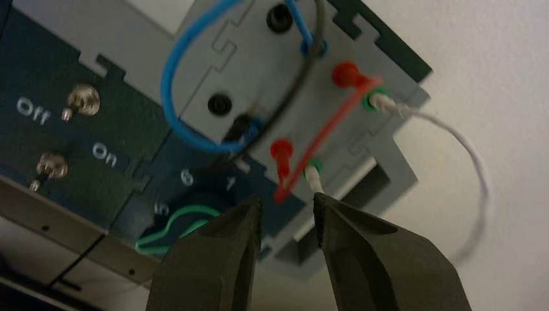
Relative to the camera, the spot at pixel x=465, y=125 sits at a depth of 25.2cm.
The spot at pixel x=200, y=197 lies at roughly 17.3cm from the camera.
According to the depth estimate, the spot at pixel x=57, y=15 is 14.2cm from the camera.
